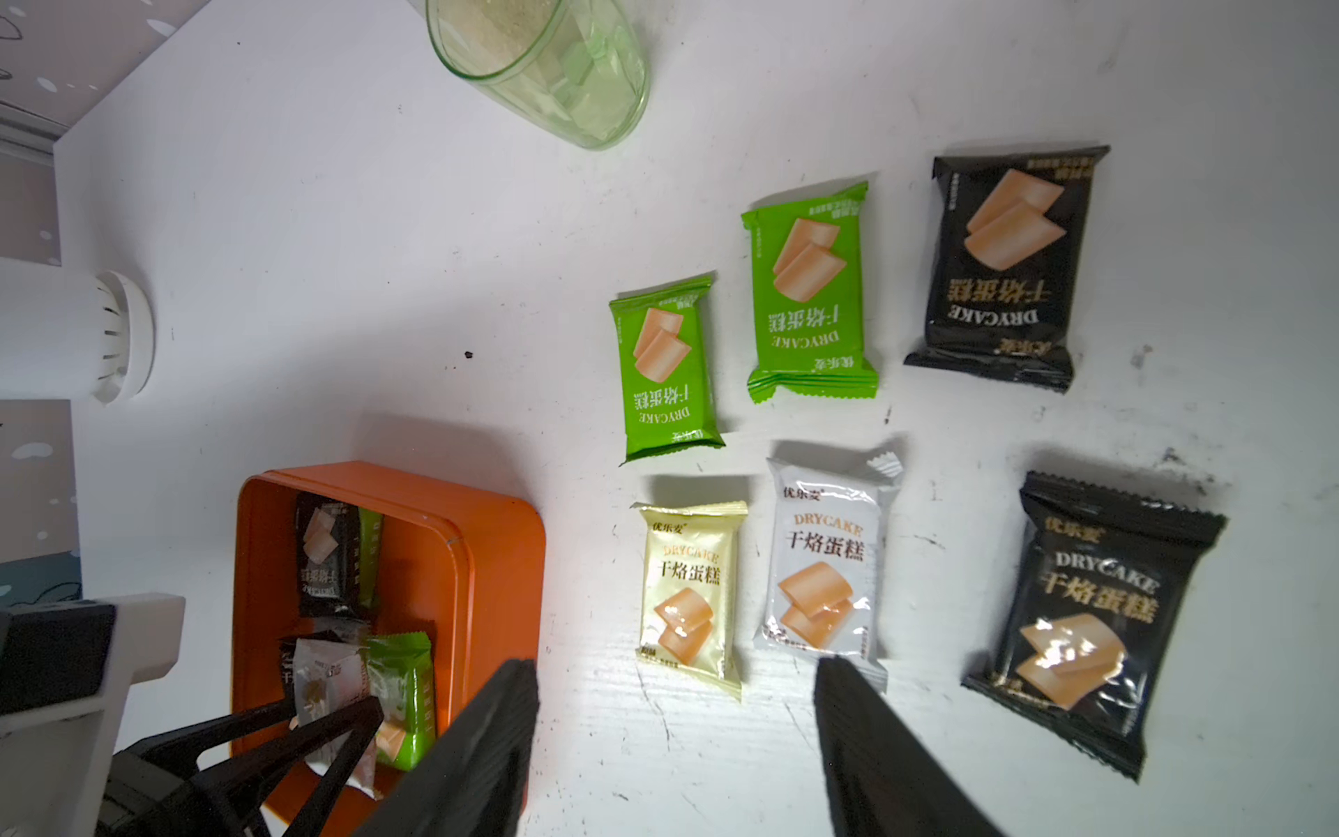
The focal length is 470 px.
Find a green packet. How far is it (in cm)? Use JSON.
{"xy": [806, 234], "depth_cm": 19.6}
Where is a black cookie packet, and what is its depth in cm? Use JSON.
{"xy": [1113, 547], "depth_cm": 15.6}
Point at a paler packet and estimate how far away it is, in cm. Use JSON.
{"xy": [690, 536], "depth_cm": 21.6}
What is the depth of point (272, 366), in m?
0.365
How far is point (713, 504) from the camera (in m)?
0.211
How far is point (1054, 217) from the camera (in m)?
0.162
